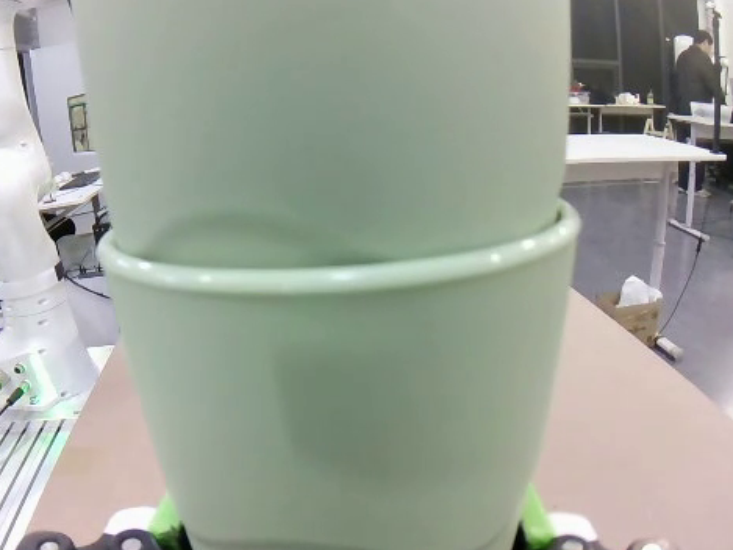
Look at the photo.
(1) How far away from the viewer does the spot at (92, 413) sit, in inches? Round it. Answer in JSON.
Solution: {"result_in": 20}
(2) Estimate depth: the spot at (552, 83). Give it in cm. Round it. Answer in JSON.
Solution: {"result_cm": 7}
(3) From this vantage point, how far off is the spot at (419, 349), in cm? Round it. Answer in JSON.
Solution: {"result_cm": 6}
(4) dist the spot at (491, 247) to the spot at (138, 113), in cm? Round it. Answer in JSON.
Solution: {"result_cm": 4}
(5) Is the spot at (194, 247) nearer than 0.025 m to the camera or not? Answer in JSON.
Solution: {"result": false}
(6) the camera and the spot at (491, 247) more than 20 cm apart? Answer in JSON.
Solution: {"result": false}
